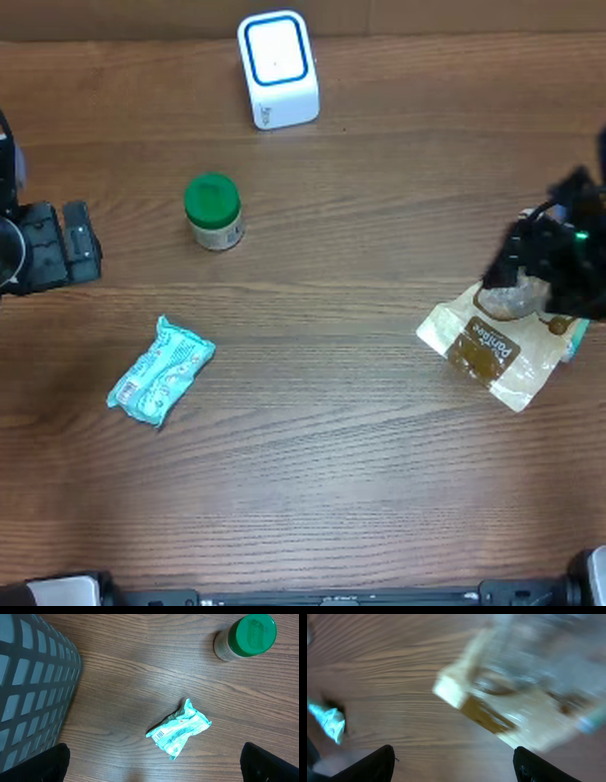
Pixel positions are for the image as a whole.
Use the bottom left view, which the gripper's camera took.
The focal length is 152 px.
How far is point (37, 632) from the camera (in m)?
0.151
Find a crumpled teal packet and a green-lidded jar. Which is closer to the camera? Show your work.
Crumpled teal packet: at (179, 730), depth ~ 31.7 cm
Green-lidded jar: at (248, 637), depth ~ 23.8 cm
Depths: 23.8 < 31.7
Closer to the camera: green-lidded jar
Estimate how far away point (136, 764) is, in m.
0.352
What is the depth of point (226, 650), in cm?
27.7
